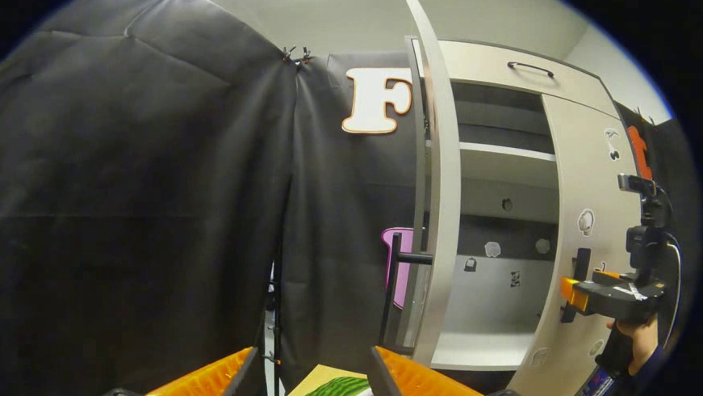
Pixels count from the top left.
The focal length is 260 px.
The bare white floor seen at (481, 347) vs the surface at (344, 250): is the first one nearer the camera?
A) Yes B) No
A
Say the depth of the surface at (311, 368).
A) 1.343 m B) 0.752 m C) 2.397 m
B
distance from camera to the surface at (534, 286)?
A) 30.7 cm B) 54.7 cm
B
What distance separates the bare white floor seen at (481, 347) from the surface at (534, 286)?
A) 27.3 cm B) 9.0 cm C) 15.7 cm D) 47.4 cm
A
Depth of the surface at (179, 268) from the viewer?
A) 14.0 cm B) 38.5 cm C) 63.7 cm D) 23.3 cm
B
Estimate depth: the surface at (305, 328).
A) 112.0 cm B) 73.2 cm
B
